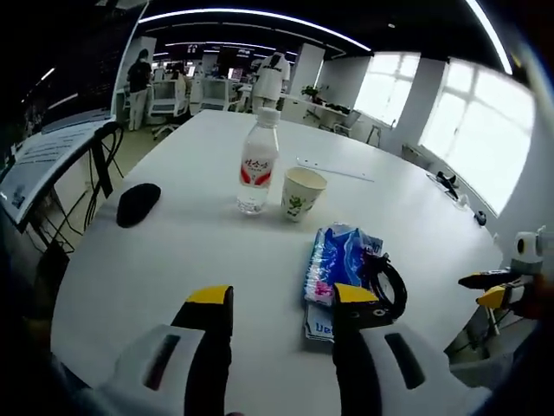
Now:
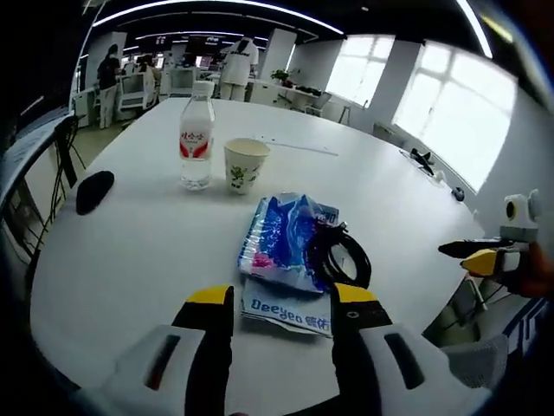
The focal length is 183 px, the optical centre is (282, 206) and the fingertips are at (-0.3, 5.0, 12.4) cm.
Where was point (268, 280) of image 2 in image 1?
[329, 306]
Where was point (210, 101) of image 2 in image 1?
[275, 129]
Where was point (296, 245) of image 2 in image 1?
[354, 276]
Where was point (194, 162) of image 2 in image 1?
[254, 189]
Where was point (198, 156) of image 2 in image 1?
[260, 184]
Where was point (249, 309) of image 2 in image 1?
[315, 332]
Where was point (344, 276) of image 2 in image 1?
[387, 301]
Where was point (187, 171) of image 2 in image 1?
[244, 195]
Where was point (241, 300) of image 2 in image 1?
[306, 323]
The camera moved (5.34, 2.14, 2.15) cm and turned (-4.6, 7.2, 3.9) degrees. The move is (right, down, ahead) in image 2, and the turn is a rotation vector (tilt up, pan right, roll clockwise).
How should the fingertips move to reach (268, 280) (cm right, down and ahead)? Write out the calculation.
Match in image 1: (329, 306)
Lens distortion: too large to triangulate
Estimated depth ≈ 18.2 cm
Right of the camera ≈ -1.5 cm
Down from the camera ≈ 7.8 cm
Offset = (right, down, depth) - fingertips = (-1.5, 7.8, 18.2) - (-0.3, 5.0, 12.4) = (-1.2, 2.8, 5.8) cm
Is that point where the fingertips would close? no
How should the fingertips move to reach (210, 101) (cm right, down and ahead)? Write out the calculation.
Match in image 1: (275, 129)
Lens distortion: too large to triangulate
Estimated depth ≈ 21.5 cm
Right of the camera ≈ -10.3 cm
Down from the camera ≈ -14.9 cm
Offset = (right, down, depth) - fingertips = (-10.3, -14.9, 21.5) - (-0.3, 5.0, 12.4) = (-10.0, -19.9, 9.1) cm
Is that point where the fingertips would close? no
